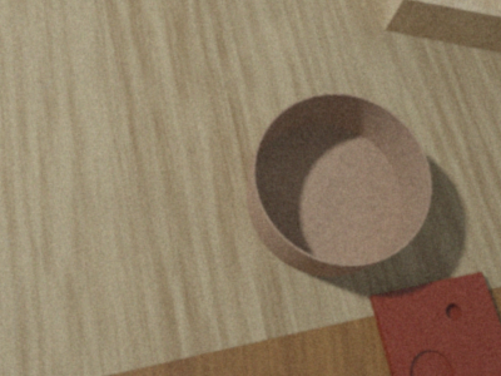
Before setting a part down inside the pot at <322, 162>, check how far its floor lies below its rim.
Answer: 1.7 in.
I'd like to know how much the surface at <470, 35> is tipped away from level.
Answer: 90°.
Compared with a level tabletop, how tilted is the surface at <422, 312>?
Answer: 0°.
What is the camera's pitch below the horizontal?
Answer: 72°.
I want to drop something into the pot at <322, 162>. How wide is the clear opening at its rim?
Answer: 3.9 in.
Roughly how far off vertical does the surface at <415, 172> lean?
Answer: 1°.
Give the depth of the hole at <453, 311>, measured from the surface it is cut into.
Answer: 0.2 in.
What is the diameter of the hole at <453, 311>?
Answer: 0.4 in.
